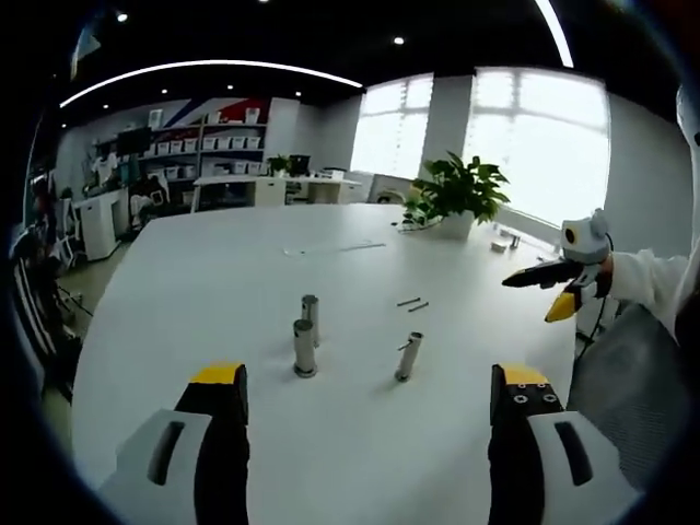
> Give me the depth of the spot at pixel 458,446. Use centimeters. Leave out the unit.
15.9
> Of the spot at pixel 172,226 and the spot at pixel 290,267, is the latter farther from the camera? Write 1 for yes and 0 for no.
0
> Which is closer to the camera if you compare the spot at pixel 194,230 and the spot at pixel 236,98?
spot at pixel 194,230
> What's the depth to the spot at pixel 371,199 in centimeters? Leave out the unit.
214.4
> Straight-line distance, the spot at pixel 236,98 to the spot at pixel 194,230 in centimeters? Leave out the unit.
522.5
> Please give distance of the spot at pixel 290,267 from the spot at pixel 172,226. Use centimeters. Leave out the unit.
55.9
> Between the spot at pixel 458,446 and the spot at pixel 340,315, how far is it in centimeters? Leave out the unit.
24.0
